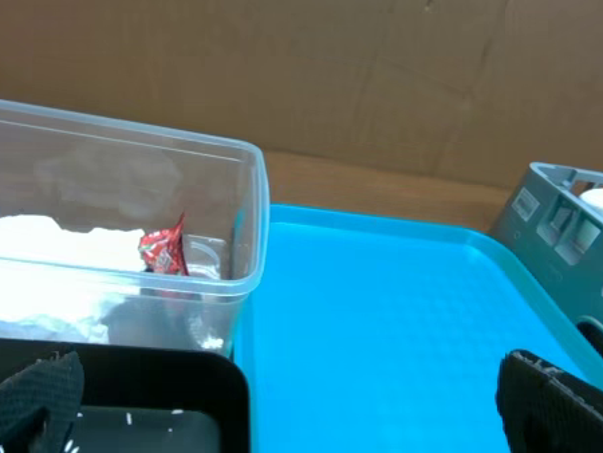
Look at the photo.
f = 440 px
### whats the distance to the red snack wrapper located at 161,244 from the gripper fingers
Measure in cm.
29.2

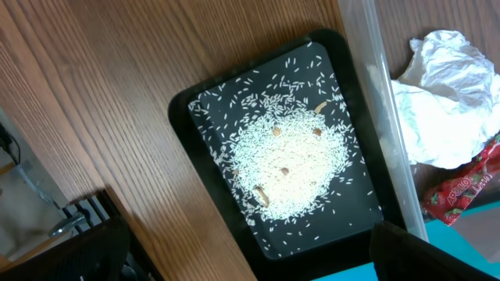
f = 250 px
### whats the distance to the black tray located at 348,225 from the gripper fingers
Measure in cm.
28.1

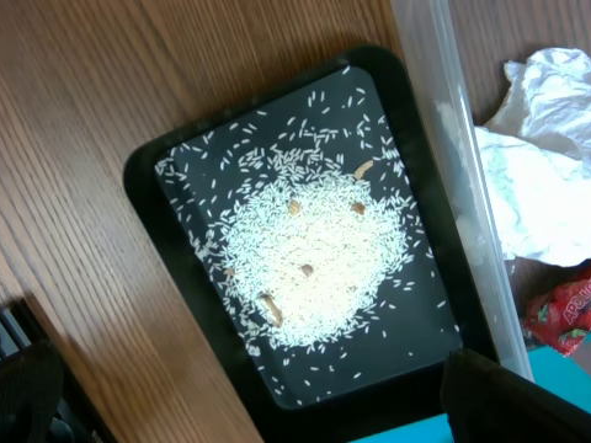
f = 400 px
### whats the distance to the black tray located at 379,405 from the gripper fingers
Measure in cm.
28.5

